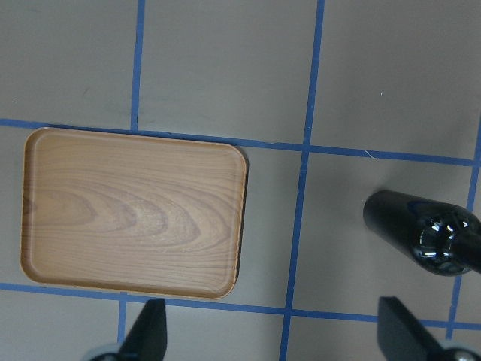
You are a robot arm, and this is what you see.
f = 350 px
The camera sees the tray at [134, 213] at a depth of 50.0 centimetres.
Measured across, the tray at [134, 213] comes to 31.3 centimetres.
